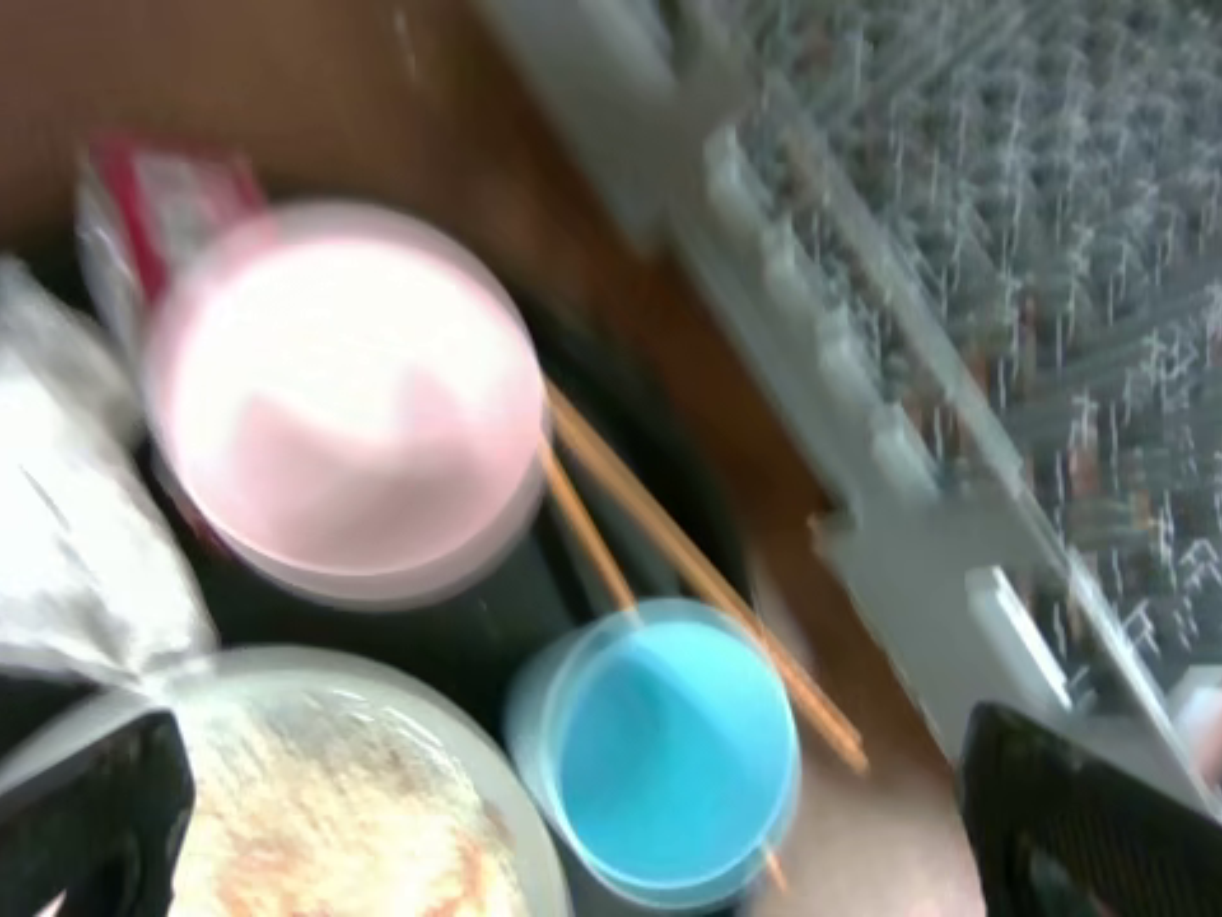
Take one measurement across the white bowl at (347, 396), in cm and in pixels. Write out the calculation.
Physical size ≈ 11.9 cm
Edges: (148, 405), (543, 405)
Size in the image = 543 − 148 = 395 px
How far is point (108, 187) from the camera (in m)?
0.27
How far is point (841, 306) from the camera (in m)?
0.31
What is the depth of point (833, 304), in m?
0.31
